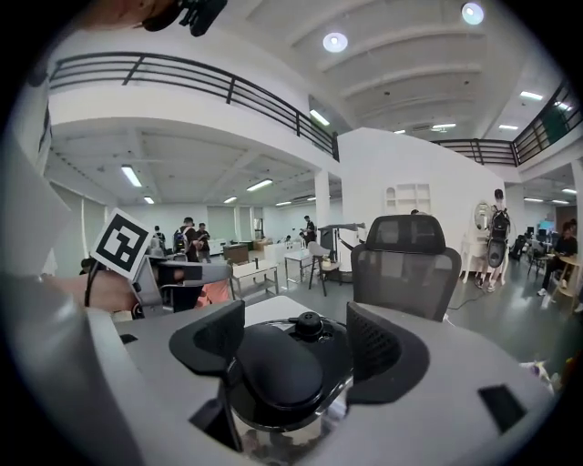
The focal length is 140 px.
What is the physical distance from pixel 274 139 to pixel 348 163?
230.4cm

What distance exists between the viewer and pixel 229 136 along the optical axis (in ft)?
5.11

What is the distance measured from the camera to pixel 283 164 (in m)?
3.27

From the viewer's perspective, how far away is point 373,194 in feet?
9.85

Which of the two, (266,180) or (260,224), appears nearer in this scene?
(266,180)

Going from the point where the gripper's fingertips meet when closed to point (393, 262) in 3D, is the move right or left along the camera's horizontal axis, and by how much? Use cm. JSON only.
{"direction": "right", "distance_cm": 45.9}

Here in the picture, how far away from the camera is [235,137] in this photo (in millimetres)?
1605

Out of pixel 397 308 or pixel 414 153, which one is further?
pixel 414 153

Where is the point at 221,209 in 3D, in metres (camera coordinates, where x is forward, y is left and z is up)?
(5.912, 3.449, 1.161)

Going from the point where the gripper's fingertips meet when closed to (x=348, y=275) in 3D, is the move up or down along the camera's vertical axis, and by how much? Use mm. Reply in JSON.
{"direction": "down", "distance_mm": 673}

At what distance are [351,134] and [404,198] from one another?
2.29 metres

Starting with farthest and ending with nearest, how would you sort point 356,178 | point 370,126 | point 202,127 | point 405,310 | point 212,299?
1. point 370,126
2. point 356,178
3. point 212,299
4. point 202,127
5. point 405,310

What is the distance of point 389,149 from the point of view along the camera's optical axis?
260.0cm

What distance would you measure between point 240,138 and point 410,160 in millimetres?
3415

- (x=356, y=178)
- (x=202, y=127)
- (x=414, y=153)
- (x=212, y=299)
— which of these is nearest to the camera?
(x=202, y=127)

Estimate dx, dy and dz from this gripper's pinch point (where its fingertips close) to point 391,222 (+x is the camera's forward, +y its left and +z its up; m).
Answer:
(0.466, -0.455, 0.110)

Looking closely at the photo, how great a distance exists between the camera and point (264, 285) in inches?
86.87

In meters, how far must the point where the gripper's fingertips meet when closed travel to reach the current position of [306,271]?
3.16

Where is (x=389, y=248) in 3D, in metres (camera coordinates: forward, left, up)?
(0.574, -0.439, -0.063)

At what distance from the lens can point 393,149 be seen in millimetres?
2529

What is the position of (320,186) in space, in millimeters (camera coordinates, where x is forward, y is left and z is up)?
(3094, -567, 1137)

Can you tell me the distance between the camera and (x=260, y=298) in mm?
2138

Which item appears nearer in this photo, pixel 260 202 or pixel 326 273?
pixel 326 273

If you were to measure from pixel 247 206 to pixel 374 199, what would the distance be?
206.25 inches

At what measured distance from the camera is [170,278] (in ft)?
0.49

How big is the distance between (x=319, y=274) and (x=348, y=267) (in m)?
0.67

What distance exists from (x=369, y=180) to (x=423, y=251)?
10.524 feet
